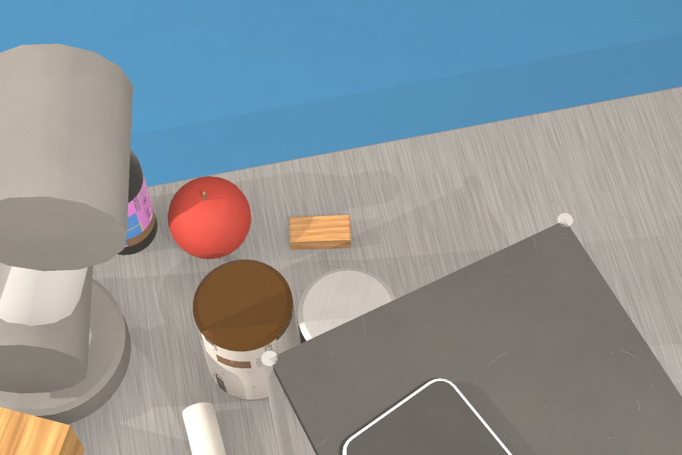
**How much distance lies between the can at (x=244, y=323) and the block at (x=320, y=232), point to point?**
about 0.163 meters

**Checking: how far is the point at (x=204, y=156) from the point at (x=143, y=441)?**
about 1.030 meters

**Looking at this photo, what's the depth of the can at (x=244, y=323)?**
about 0.959 meters

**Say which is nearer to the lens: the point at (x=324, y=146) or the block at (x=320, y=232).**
the block at (x=320, y=232)

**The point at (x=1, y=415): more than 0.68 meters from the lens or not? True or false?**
true

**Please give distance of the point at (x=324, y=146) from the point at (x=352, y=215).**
about 0.912 meters

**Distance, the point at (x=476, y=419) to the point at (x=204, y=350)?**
about 0.340 meters

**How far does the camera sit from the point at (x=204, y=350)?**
about 0.997 meters

